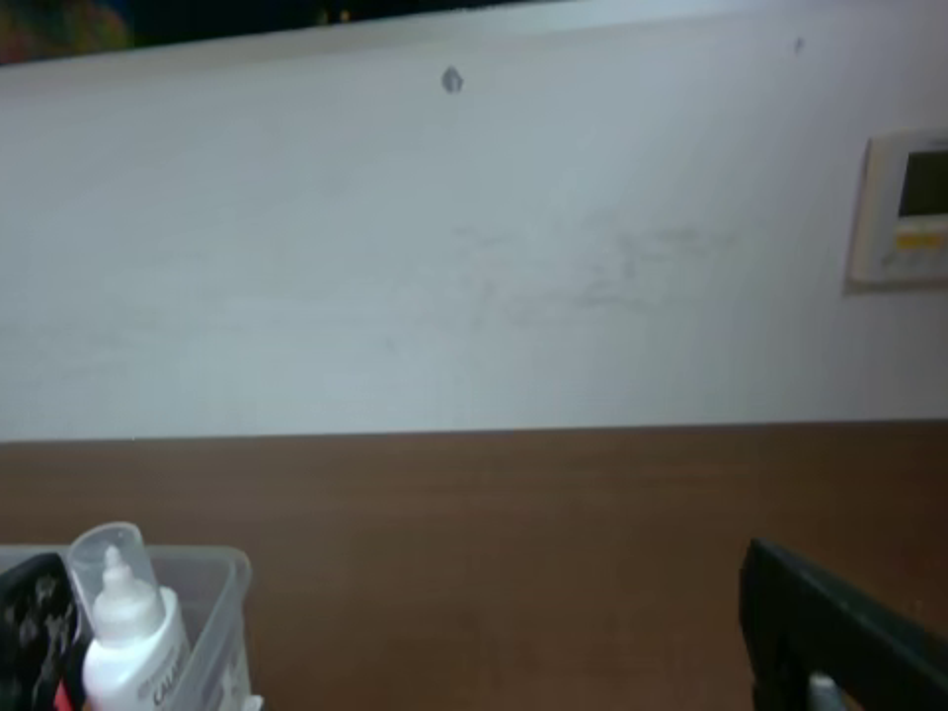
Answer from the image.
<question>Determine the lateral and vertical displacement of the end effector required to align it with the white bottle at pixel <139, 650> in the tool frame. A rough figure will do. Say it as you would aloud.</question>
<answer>left ten centimetres, then down sixteen centimetres</answer>
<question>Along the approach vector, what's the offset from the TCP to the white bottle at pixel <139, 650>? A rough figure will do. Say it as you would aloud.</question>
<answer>twelve centimetres</answer>
